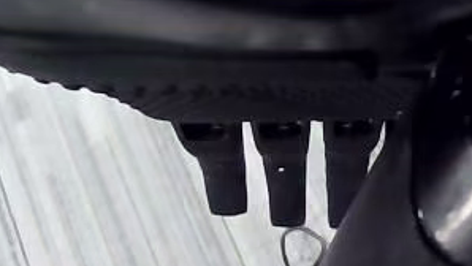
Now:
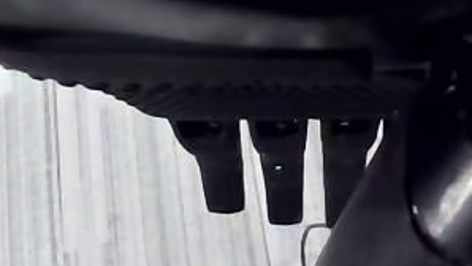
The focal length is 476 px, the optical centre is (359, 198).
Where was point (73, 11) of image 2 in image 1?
on the gripper
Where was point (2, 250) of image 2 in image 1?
out of view
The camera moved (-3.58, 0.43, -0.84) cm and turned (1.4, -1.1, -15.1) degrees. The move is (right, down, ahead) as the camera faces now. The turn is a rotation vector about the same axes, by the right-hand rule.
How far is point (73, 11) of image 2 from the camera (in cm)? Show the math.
In image 1: it moves with the camera, so can't triangulate
Estimated depth ≈ 4.7 cm
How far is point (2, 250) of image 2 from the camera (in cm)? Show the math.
In image 1: out of view, so can't triangulate
Estimated depth ≈ 76.8 cm
